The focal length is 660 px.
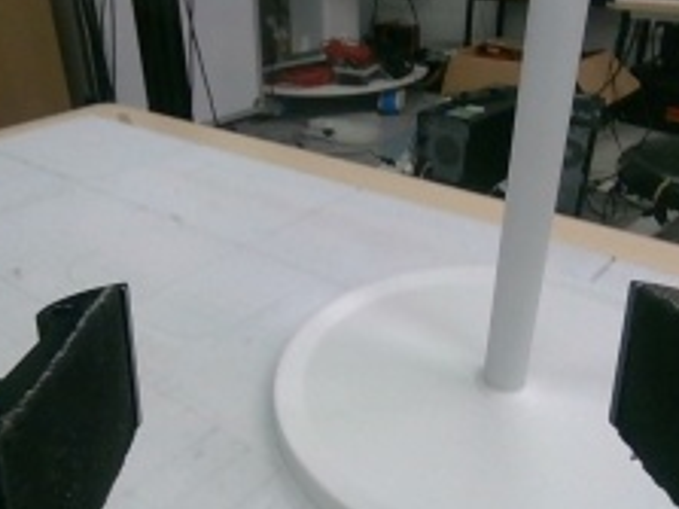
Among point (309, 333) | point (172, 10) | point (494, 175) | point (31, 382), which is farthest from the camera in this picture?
point (494, 175)

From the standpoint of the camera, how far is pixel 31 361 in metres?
0.075

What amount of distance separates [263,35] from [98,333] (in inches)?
125.28

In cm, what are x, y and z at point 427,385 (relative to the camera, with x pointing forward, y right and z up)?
(29.3, 3.9, -5.8)

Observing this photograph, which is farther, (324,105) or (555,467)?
(324,105)

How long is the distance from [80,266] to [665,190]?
0.977 metres

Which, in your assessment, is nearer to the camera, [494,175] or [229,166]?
[229,166]

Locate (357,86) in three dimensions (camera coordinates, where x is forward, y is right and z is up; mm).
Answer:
(3060, 77, 754)

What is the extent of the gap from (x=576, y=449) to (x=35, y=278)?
330 mm

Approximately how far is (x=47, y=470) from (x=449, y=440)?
211mm

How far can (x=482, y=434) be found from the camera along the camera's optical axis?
10.40 inches

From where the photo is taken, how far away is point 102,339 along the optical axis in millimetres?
88

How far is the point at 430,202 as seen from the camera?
0.508m

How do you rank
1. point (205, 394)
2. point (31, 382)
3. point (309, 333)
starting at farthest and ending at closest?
point (309, 333) → point (205, 394) → point (31, 382)

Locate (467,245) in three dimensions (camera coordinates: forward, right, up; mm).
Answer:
(440, 83, 5)

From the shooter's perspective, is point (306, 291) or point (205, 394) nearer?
point (205, 394)

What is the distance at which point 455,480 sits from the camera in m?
0.242

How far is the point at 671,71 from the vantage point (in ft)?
8.494

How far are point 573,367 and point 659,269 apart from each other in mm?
144

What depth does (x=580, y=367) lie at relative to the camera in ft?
0.991

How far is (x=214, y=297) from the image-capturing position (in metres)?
0.386

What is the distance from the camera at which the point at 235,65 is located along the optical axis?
8.929 ft

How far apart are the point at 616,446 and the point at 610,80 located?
2568mm
